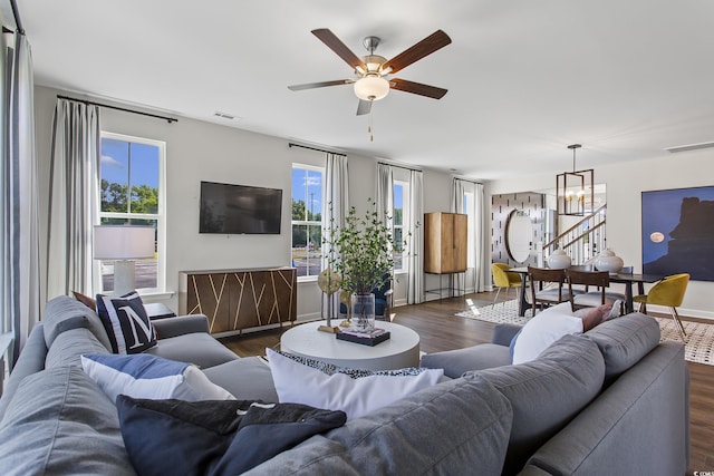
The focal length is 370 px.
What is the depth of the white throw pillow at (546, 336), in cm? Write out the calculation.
Opposite edges: (511, 356), (581, 317)
Real span ≈ 38.3 cm
Span in the image = √((581 - 511)² + (356 - 317)²) = 80 px
Distance = focal length · real span / span in the image = 370 · 38.3 / 80 = 177.1 cm
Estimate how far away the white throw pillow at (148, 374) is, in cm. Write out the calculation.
Opposite edges: (80, 356), (235, 398)
Real span ≈ 41.7 cm
Span in the image = √((235 - 80)² + (398 - 356)²) = 161 px
Distance = focal length · real span / span in the image = 370 · 41.7 / 161 = 95.8 cm
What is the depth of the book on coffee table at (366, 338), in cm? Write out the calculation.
Opposite edges: (336, 338), (390, 335)
Real span ≈ 38.0 cm
Span in the image = √((390 - 336)² + (338 - 335)²) = 54 px
Distance = focal length · real span / span in the image = 370 · 38.0 / 54 = 260.4 cm
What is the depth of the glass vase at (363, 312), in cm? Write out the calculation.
Opposite edges: (363, 293), (363, 331)
Real span ≈ 27.4 cm
Span in the image = 331 - 293 = 38 px
Distance = focal length · real span / span in the image = 370 · 27.4 / 38 = 266.8 cm
